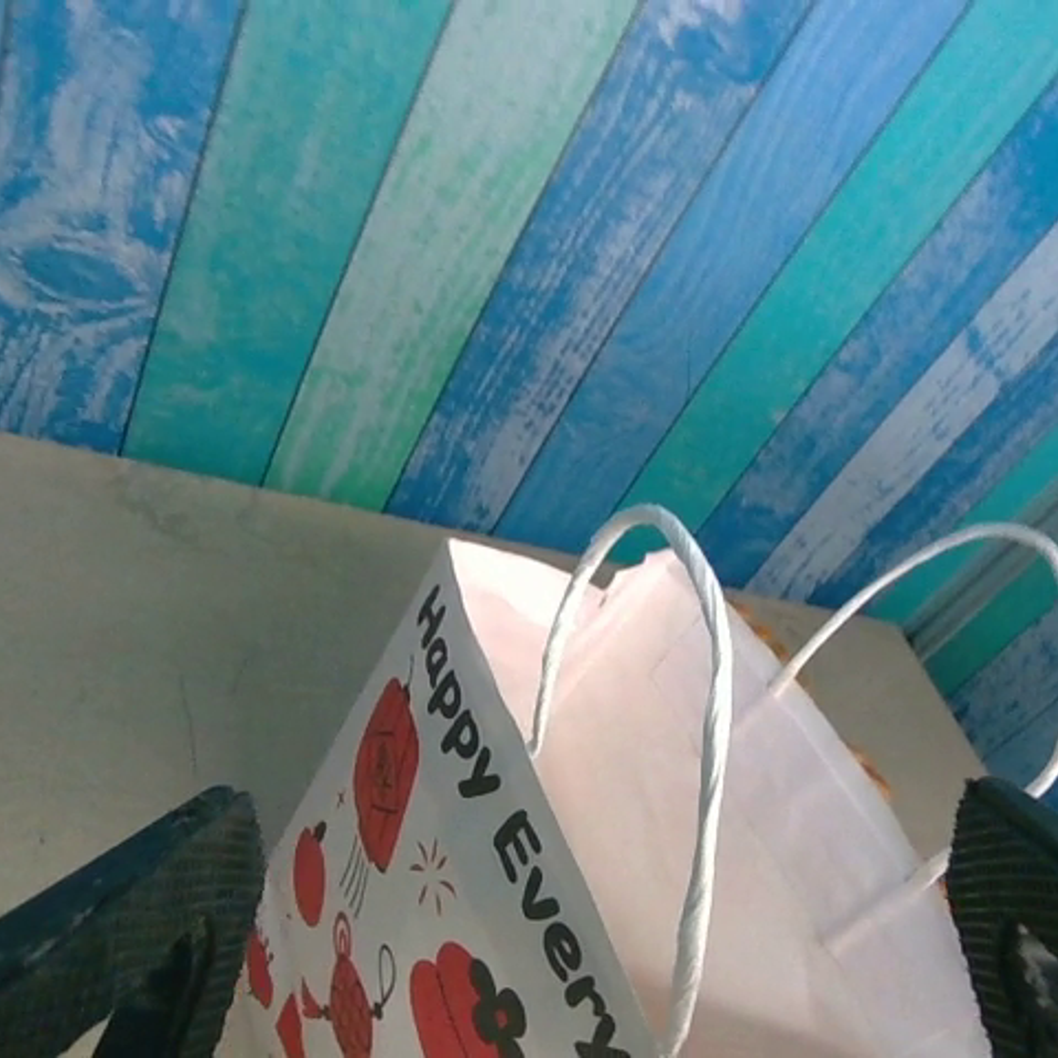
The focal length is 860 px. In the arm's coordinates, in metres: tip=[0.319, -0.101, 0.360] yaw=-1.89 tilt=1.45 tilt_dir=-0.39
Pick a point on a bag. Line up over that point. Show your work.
Bag: at (470, 942)
Spot straight below the gripper: below the picture
Gap right in the picture ~ 0.038 m
Gap up in the picture ~ 0.065 m
Picture right, in the arm's axes = (cos(yaw), sin(yaw)) = (cos(-1.89), sin(-1.89)) = (-0.314, -0.949)
Picture up, in the arm's axes = (-sin(yaw), cos(yaw)) = (0.949, -0.314)
Move = gap right * picture right + gap up * picture up = 0.038 * (-0.314, -0.949) + 0.065 * (0.949, -0.314) = (0.050, -0.056) m
Goal = tip + move = (0.319, -0.101) + (0.050, -0.056) = (0.369, -0.157) m
Length of the move = sqrt(0.050**2 + (-0.056)**2) = 0.075 m
Lined up before moving (within 0.02 m)? 0.075 >= 0.02, so no
